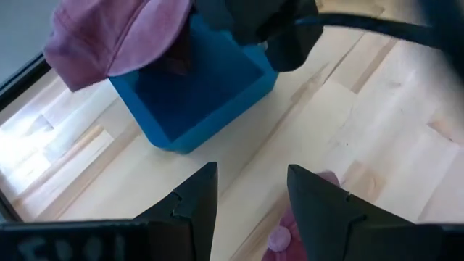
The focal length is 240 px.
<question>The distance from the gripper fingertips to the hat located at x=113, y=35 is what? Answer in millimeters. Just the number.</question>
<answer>204</answer>
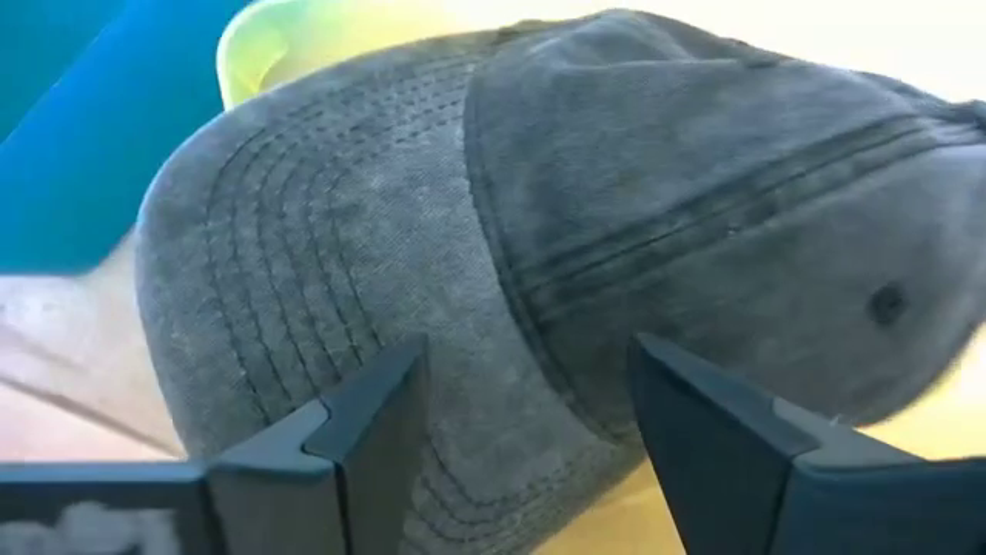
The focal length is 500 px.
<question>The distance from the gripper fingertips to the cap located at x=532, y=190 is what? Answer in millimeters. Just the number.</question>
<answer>40</answer>
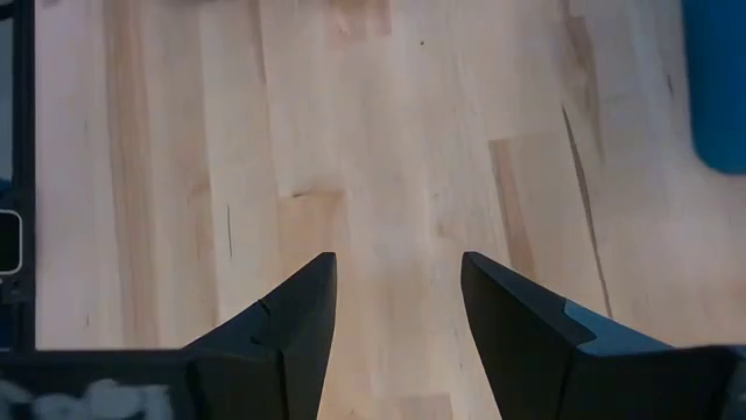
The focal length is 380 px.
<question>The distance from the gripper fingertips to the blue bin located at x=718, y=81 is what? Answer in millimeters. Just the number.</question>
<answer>193</answer>
